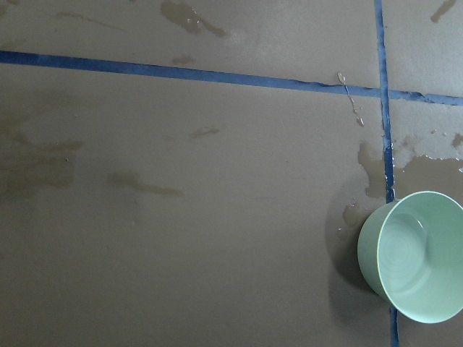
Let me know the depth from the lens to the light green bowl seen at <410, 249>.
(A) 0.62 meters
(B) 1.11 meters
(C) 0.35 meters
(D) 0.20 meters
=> (C) 0.35 meters
